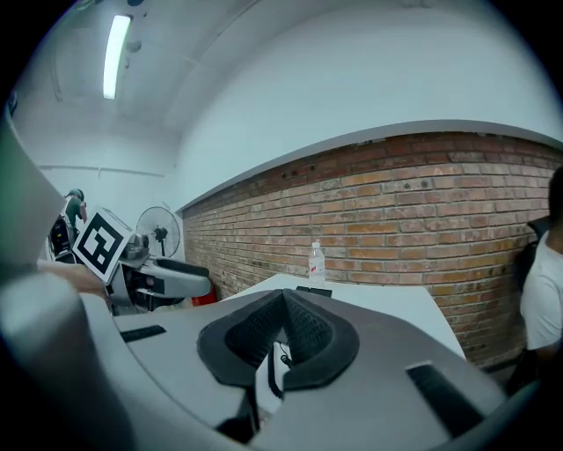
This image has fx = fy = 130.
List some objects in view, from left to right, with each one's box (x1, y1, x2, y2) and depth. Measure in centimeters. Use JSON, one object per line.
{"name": "red bucket", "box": [192, 285, 216, 307], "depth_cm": 126.0}
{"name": "clear plastic bottle", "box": [309, 241, 325, 289], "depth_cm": 52.9}

